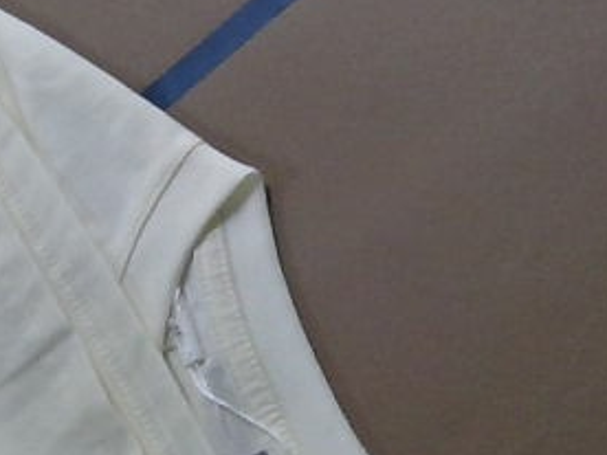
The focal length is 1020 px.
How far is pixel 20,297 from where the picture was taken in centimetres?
35
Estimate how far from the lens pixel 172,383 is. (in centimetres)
33
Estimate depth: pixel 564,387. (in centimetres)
29
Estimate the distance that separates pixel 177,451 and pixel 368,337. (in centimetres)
7
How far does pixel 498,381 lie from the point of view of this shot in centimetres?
30
